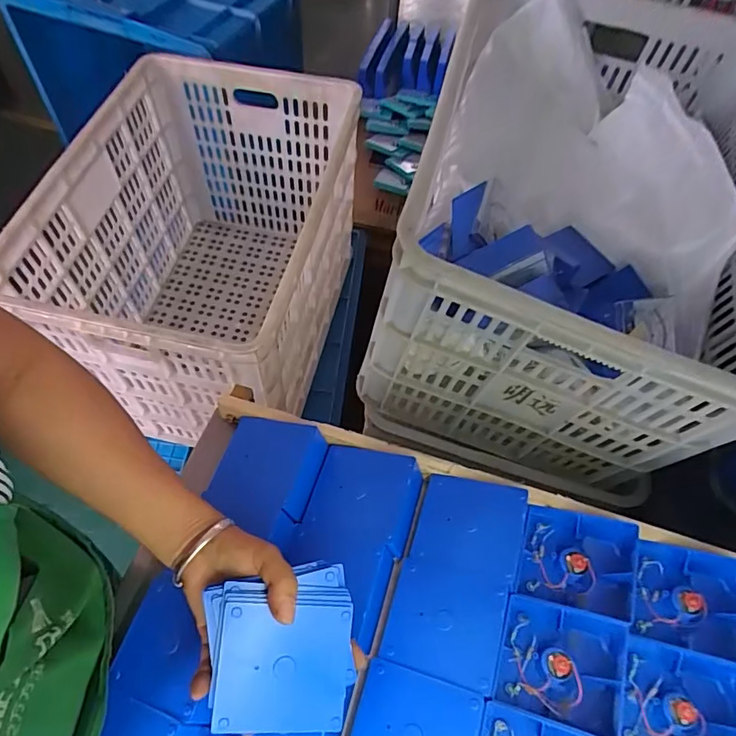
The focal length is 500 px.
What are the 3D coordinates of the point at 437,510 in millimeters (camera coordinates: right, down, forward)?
(66, 141, 477)

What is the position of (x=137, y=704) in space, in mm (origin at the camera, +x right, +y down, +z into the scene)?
(-185, 270, 361)

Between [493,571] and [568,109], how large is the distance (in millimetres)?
740

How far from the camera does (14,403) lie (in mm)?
310

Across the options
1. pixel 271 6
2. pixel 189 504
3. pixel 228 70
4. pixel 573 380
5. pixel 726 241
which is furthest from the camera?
pixel 271 6

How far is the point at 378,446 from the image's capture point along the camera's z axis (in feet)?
1.656

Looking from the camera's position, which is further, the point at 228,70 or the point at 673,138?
the point at 228,70

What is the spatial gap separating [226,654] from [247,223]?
105.1 centimetres

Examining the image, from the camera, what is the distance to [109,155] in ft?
2.821

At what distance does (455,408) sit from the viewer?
2.211 ft

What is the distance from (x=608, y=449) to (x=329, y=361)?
58.7cm

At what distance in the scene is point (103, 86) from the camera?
3.857 feet

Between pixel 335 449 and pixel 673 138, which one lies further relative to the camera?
pixel 673 138

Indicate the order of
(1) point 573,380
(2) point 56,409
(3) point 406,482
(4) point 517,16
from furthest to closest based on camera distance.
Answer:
(4) point 517,16
(1) point 573,380
(3) point 406,482
(2) point 56,409

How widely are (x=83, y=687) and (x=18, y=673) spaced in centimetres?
8.4

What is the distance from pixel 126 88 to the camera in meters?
0.866

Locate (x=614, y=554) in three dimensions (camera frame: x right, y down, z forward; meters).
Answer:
(0.240, 0.186, 0.488)

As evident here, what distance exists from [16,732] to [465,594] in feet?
1.098

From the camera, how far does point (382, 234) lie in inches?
49.28

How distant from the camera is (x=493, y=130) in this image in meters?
0.852

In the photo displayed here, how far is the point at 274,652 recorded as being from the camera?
32.8cm

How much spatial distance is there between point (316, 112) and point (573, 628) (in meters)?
0.914

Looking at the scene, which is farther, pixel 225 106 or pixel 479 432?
pixel 225 106
